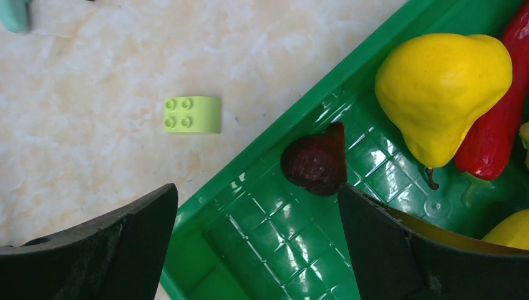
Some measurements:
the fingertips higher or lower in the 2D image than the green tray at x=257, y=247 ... higher
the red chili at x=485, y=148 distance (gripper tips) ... 15.5 centimetres
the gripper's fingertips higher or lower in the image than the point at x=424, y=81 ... lower
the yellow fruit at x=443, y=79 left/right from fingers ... right by 10.4 centimetres
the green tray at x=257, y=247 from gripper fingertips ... 11.0 centimetres
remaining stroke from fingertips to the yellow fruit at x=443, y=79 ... 4.6 centimetres
